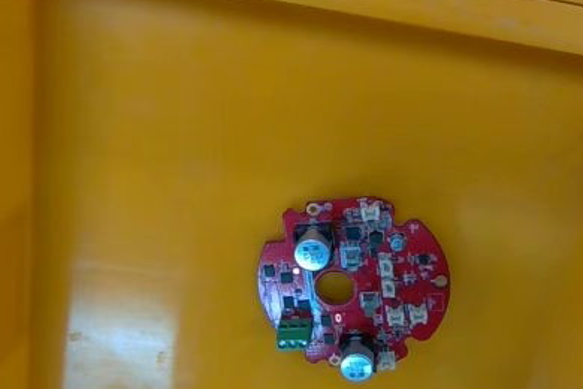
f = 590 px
The circuit board at pixel (x=393, y=285) is where the green connector has to end up. Which way does it move, left or right?
Right
The gripper's maximum opening is 3.3 centimeters. Is the green connector too wide to go between the fingers? (yes/no)
No
